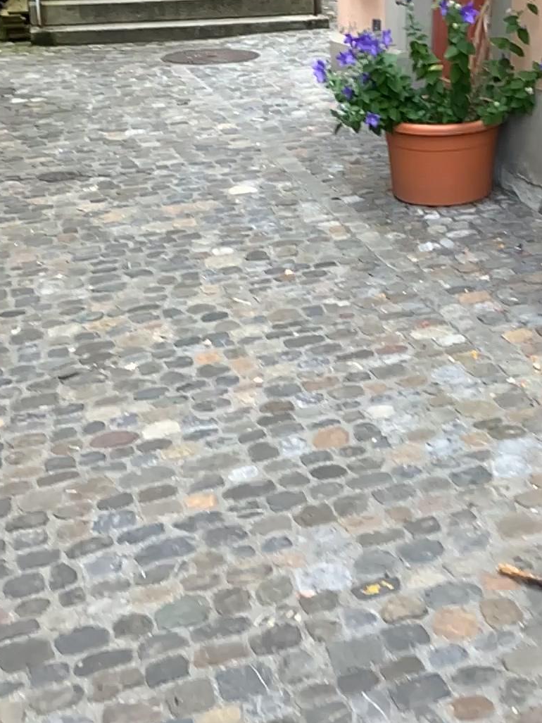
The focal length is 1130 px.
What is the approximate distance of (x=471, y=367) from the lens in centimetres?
334

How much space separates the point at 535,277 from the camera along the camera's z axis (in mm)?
3928

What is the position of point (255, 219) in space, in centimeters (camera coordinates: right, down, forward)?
(-6, -58, 458)

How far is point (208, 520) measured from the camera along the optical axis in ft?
8.88

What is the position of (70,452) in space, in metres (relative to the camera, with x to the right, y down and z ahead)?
(-0.53, 0.24, 3.03)

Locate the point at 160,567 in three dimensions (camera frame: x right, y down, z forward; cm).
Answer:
(-24, 46, 256)

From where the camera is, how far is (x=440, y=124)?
14.5 ft

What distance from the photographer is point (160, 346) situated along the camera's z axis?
3571 millimetres

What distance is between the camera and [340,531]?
2.64 meters

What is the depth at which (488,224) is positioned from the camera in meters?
4.41

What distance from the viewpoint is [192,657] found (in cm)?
229

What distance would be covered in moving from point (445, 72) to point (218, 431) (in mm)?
2119

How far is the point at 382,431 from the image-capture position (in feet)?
9.95
